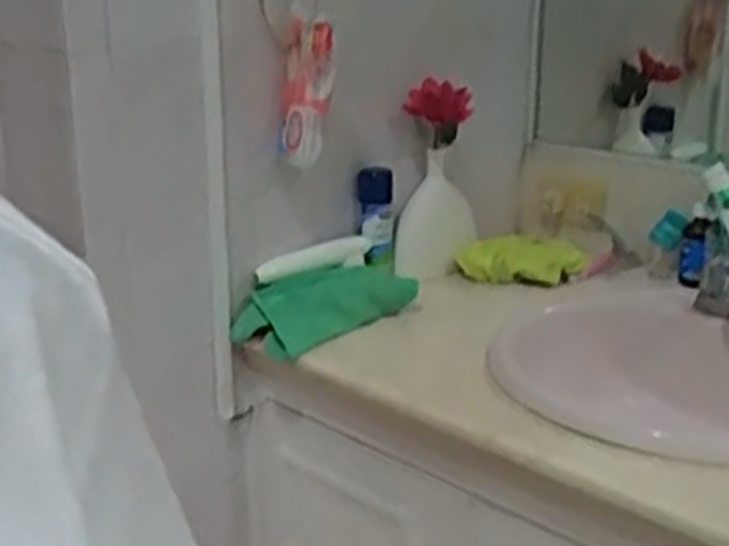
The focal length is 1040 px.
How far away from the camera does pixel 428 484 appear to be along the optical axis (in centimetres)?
126.2

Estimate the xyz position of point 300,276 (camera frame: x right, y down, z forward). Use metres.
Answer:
(-0.094, 0.006, 1.527)

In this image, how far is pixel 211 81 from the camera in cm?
138.0

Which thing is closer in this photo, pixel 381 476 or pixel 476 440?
pixel 476 440

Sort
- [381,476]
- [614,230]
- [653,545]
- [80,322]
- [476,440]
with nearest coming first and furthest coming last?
[80,322], [653,545], [476,440], [381,476], [614,230]

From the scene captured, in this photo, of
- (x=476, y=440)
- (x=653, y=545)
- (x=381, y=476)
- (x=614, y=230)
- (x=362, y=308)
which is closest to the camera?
(x=653, y=545)

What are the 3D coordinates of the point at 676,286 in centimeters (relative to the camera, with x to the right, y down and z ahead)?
(47.4, 2.0, 161.4)

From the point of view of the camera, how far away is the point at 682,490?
101.5 cm

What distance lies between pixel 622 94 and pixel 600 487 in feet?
3.934

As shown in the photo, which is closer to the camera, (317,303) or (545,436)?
(545,436)

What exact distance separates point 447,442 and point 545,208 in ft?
2.559

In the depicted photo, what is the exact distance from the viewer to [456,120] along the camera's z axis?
5.337ft

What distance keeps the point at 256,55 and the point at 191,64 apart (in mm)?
103

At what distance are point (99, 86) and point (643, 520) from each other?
76.5cm

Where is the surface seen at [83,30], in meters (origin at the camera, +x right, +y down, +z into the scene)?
(-0.332, -0.287, 1.218)

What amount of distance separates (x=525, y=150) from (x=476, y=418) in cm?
90.2

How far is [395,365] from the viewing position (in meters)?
1.396

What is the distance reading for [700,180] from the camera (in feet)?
5.364

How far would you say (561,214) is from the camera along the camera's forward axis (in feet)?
6.139

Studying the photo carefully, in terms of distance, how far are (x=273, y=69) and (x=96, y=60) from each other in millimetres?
286

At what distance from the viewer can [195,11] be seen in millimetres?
1338

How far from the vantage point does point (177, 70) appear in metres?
1.349
